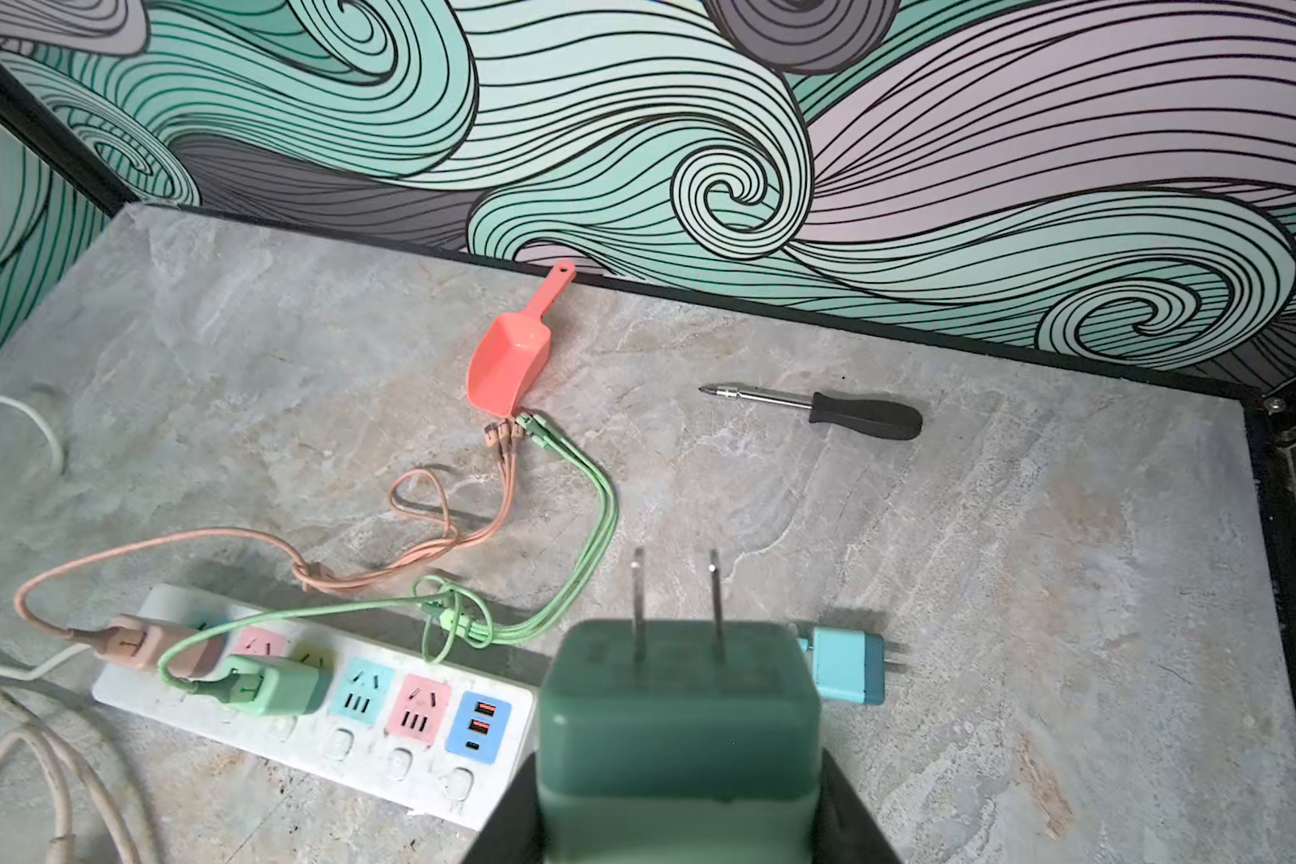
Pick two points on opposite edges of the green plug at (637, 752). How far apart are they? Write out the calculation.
True span: about 3.8 cm
Edge pixels: (538, 752), (821, 752)
Span in the image = 821 - 538 = 283 px
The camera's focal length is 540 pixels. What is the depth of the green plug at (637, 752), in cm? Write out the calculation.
Depth = focal length * true span / span in the image = 540 * 3.8 / 283 = 7.3 cm
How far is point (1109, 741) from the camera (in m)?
0.340
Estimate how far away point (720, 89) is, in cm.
37.2
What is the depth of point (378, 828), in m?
0.346
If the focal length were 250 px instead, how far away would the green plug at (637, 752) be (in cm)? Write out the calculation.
Depth = focal length * true span / span in the image = 250 * 3.8 / 283 = 3.4 cm
